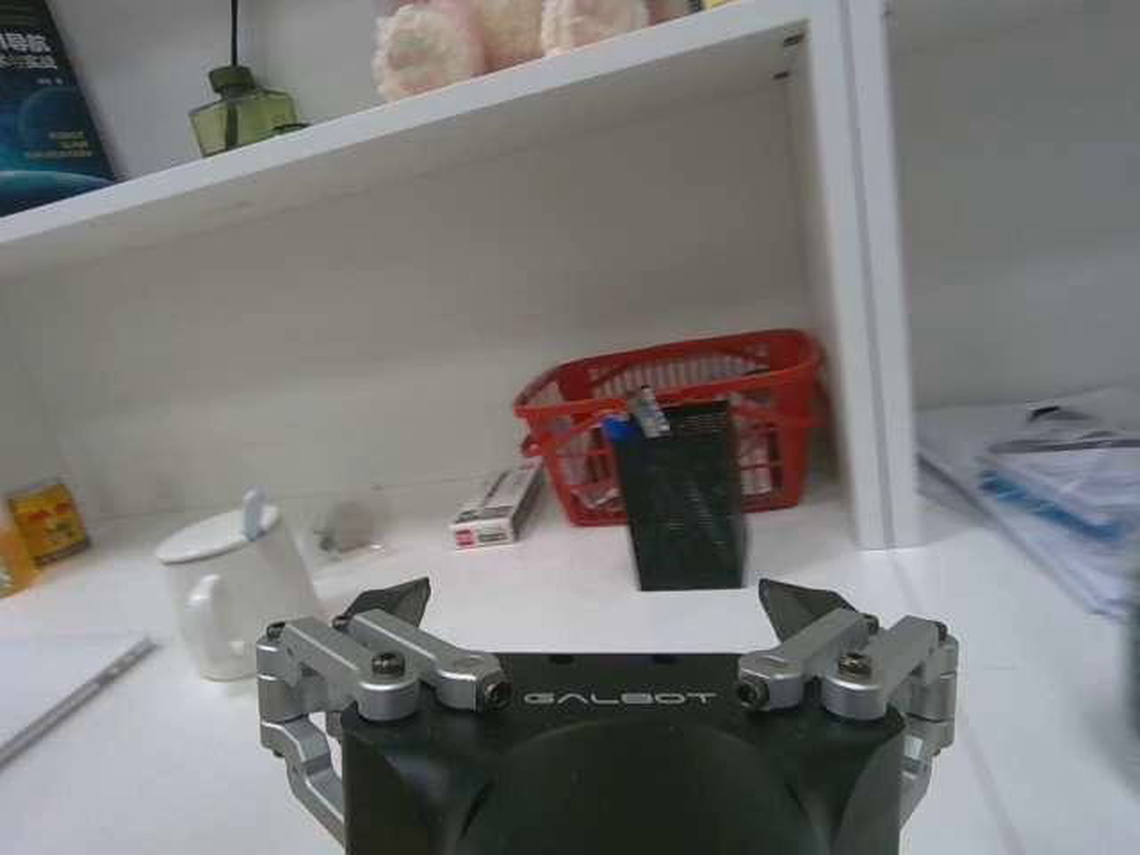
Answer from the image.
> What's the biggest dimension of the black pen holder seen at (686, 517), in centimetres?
approximately 12.7 cm
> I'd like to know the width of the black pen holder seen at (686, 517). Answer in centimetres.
approximately 7.3 cm
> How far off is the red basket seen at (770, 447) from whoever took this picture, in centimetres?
approximately 52.2 cm
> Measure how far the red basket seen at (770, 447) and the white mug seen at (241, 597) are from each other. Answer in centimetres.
approximately 38.5 cm
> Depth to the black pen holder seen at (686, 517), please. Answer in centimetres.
approximately 44.0 cm
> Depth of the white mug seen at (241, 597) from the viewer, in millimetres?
approximately 450 mm
